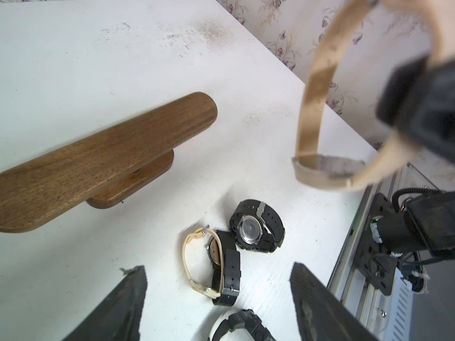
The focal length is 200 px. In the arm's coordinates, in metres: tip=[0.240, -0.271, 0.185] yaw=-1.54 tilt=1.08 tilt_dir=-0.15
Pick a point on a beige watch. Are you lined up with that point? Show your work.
Beige watch: at (313, 112)
Where the gripper would land if lowered vertically: (173, 290)
Offset right in the picture ≈ 0.032 m
Offset up in the picture ≈ 0.064 m
Picture right, in the arm's axes = (cos(yaw), sin(yaw)) = (cos(-1.54), sin(-1.54)) = (0.031, -1.000)
Picture up, in the arm's axes = (-sin(yaw), cos(yaw)) = (1.000, 0.031)
Move = offset right × picture right + offset up × picture up = 0.032 × (0.031, -1.000) + 0.064 × (1.000, 0.031) = (0.065, -0.030) m
Goal = tip + move = (0.240, -0.271) + (0.065, -0.030) = (0.305, -0.301) m
Distance to move = √(0.065² + (-0.030)²) = 0.072 m
Lined up (within 0.02 m)? 0.072 ≥ 0.02, so no
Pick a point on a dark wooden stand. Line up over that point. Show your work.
Dark wooden stand: at (95, 164)
Where the gripper would land if lowered vertically: (173, 290)
Offset right in the picture ≈ -0.097 m
Offset up in the picture ≈ 0.092 m
Picture right, in the arm's axes = (cos(yaw), sin(yaw)) = (cos(-1.54), sin(-1.54)) = (0.031, -1.000)
Picture up, in the arm's axes = (-sin(yaw), cos(yaw)) = (1.000, 0.031)
Move = offset right × picture right + offset up × picture up = -0.097 × (0.031, -1.000) + 0.092 × (1.000, 0.031) = (0.089, 0.100) m
Goal = tip + move = (0.240, -0.271) + (0.089, 0.100) = (0.329, -0.171) m
Distance to move = √(0.089² + 0.100²) = 0.134 m
Lined up before moving (within 0.02 m)? 0.134 ≥ 0.02, so no
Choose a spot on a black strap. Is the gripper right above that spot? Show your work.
Black strap: at (229, 270)
Where the gripper would land if lowered vertically: (173, 290)
Offset right in the picture ≈ 0.059 m
Offset up in the picture ≈ 0.018 m
Picture right, in the arm's axes = (cos(yaw), sin(yaw)) = (cos(-1.54), sin(-1.54)) = (0.031, -1.000)
Picture up, in the arm's axes = (-sin(yaw), cos(yaw)) = (1.000, 0.031)
Move = offset right × picture right + offset up × picture up = 0.059 × (0.031, -1.000) + 0.018 × (1.000, 0.031) = (0.020, -0.058) m
Goal = tip + move = (0.240, -0.271) + (0.020, -0.058) = (0.260, -0.329) m
Distance to move = √(0.020² + (-0.058)²) = 0.061 m
Lined up (within 0.02 m)? 0.061 ≥ 0.02, so no
